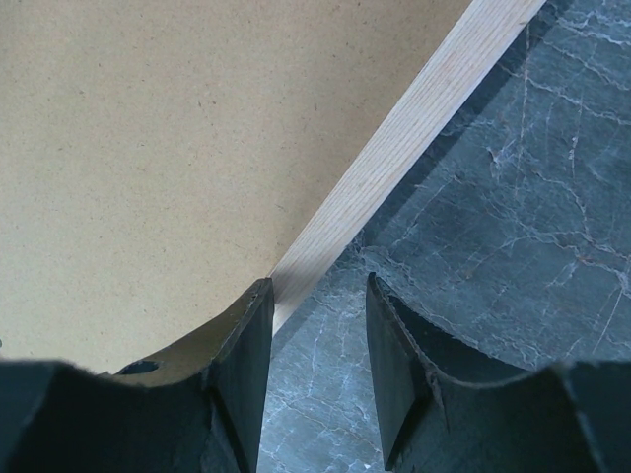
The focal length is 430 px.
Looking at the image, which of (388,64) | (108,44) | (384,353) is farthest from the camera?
(108,44)

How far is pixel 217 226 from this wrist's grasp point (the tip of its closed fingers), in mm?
47

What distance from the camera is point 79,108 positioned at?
165 mm

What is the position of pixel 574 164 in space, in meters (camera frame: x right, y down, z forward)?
(0.082, -0.023, 0.133)

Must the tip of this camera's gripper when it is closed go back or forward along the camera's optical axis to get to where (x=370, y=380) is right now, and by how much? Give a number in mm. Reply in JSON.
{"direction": "forward", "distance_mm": 28}

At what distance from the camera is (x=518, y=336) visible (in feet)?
0.505

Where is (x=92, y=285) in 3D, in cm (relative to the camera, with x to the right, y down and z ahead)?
(-9.9, 2.2, 19.1)

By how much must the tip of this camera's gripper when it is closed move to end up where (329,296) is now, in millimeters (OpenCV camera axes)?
(4, 7, 21)

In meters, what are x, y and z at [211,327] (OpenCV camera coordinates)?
(-0.024, 0.021, 0.098)

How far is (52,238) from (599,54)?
217mm

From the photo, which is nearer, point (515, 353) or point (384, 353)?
point (384, 353)

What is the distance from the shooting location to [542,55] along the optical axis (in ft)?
0.416

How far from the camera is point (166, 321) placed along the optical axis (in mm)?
186

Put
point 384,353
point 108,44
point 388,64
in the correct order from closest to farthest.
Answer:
point 384,353, point 388,64, point 108,44

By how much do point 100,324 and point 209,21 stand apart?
140 mm

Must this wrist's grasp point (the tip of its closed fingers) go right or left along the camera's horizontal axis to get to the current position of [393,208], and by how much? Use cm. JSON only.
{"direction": "right", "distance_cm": 2.7}

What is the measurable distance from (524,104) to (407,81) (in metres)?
0.038

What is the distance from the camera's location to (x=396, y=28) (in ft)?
0.419

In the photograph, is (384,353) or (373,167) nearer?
(384,353)

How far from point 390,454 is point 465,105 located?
105 millimetres

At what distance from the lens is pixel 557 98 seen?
0.423ft

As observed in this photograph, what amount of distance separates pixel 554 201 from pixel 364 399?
4.27 inches

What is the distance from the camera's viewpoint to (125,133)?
0.163 metres

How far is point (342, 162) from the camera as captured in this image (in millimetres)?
144

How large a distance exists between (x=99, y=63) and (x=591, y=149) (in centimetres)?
17.1

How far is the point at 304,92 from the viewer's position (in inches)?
5.53
